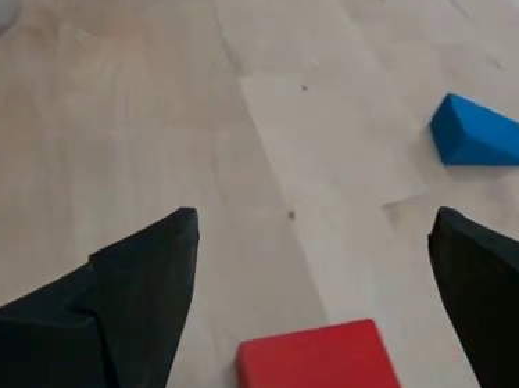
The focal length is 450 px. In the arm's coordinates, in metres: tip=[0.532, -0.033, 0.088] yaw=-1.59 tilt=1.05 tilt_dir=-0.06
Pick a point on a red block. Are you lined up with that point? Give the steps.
Red block: pixel (319, 360)
Where the gripper would land if lowered vertically: (293, 325)
Gap right in the picture ≈ 0.009 m
Gap up in the picture ≈ -0.012 m
Picture right, in the arm's axes = (cos(yaw), sin(yaw)) = (cos(-1.59), sin(-1.59)) = (-0.019, -1.000)
Picture up, in the arm's axes = (-sin(yaw), cos(yaw)) = (1.000, -0.019)
Move = gap right × picture right + gap up × picture up = 0.009 × (-0.019, -1.000) + (-0.012) × (1.000, -0.019) = (-0.012, -0.009) m
New position = tip + move = (0.532, -0.033) + (-0.012, -0.009) = (0.520, -0.042) m
Length of the move = √((-0.012)² + (-0.009)²) = 0.015 m
Lined up (within 0.02 m)? 0.015 < 0.02, so yes
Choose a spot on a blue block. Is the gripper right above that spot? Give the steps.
Blue block: pixel (483, 133)
Where the gripper would land if lowered vertically: (293, 325)
Gap right in the picture ≈ 0.100 m
Gap up in the picture ≈ 0.099 m
Picture right, in the arm's axes = (cos(yaw), sin(yaw)) = (cos(-1.59), sin(-1.59)) = (-0.019, -1.000)
Picture up, in the arm's axes = (-sin(yaw), cos(yaw)) = (1.000, -0.019)
Move = gap right × picture right + gap up × picture up = 0.100 × (-0.019, -1.000) + 0.099 × (1.000, -0.019) = (0.097, -0.102) m
New position = tip + move = (0.532, -0.033) + (0.097, -0.102) = (0.629, -0.135) m
Length of the move = √(0.097² + (-0.102)²) = 0.141 m
Lined up (within 0.02 m)? 0.141 ≥ 0.02, so no
